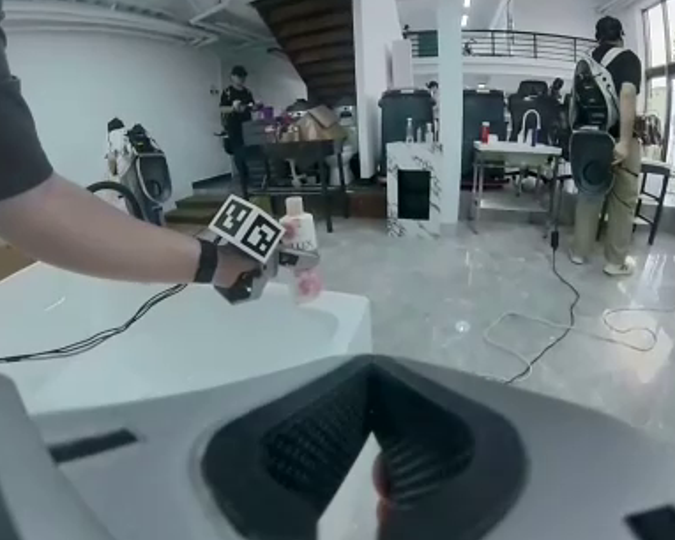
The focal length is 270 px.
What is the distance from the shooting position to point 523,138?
1.957 m

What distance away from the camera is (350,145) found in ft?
9.601

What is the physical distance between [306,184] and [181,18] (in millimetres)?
2998

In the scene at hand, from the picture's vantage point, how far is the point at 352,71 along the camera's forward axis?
3398mm

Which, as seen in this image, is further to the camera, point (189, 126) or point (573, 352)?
point (189, 126)

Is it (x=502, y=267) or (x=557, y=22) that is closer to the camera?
(x=502, y=267)

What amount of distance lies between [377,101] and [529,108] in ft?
5.563

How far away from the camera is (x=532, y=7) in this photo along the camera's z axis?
3957mm

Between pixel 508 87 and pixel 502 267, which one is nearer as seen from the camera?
pixel 502 267

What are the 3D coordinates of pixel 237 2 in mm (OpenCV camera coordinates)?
(-1293, -2978, 2134)

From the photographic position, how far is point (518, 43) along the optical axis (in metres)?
4.730

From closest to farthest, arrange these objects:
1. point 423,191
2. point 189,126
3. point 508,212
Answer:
1. point 423,191
2. point 508,212
3. point 189,126

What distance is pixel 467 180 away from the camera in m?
2.403

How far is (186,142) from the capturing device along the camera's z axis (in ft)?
11.527

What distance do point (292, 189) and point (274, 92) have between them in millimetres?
2890

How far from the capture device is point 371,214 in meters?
2.768

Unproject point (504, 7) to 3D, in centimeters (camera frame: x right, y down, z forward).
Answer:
(458.7, -746.7, 451.3)

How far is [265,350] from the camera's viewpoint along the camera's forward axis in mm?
637

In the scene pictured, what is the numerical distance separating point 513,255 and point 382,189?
1.462 meters

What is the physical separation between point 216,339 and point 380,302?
99.9 centimetres

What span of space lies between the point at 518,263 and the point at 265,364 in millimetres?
1784

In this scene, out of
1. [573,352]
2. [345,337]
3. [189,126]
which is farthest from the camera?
[189,126]

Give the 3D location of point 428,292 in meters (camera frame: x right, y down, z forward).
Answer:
(0.534, 0.141, 1.534)
